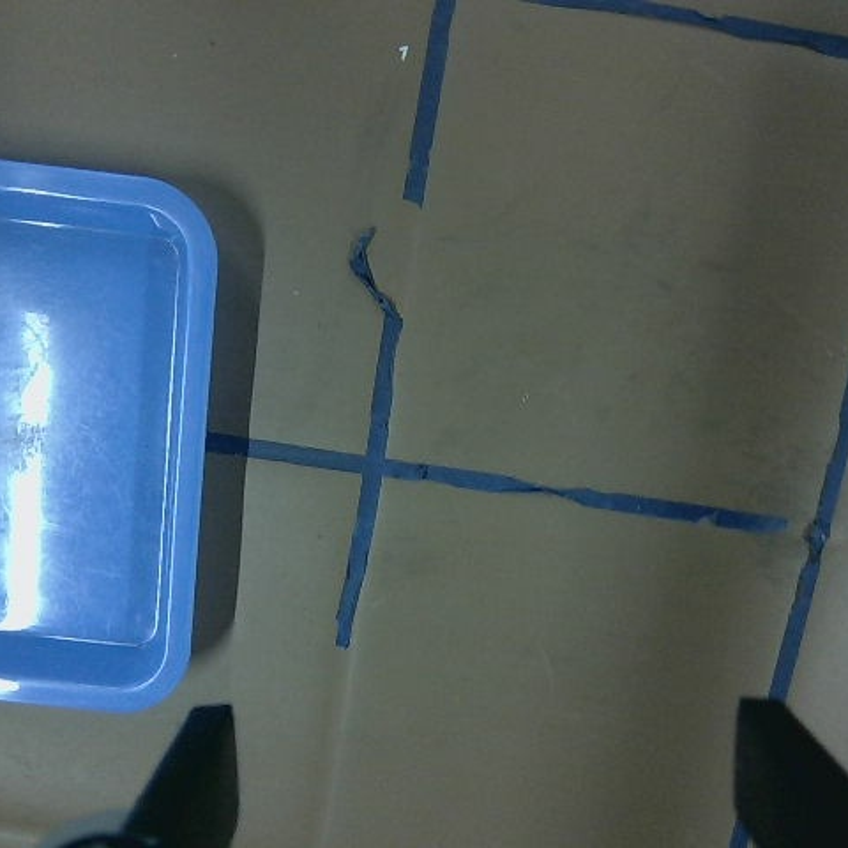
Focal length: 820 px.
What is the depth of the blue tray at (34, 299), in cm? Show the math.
True size ≈ 26.1 cm
Edge pixels: (0, 698), (37, 166)
Size in pixels = √((37 - 0)² + (698 - 166)²) = 533 px
Distance = focal length × true size / size in pixels = 820 × 26.1 / 533 = 40.2 cm
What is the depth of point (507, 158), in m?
0.398
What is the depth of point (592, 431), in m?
0.422
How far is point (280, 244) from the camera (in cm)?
40.5
